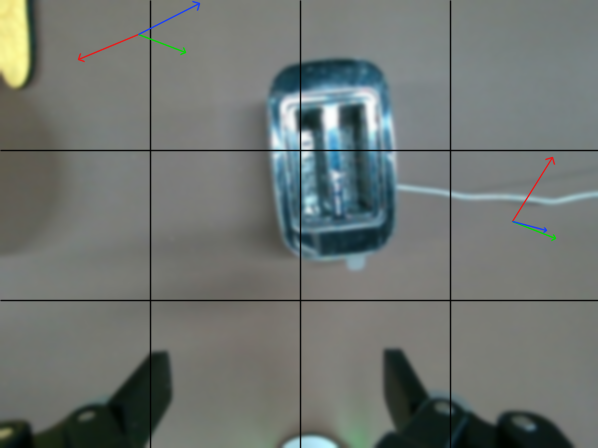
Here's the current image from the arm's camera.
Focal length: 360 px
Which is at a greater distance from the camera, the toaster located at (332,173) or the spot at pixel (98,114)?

the spot at pixel (98,114)

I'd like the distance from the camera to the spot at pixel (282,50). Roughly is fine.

594 millimetres

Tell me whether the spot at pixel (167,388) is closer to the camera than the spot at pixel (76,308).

yes

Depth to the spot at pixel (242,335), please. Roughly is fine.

671 millimetres

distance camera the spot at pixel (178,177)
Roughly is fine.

622 millimetres

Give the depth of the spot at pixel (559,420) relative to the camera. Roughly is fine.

721 millimetres

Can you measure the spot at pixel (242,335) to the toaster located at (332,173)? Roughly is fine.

380 millimetres

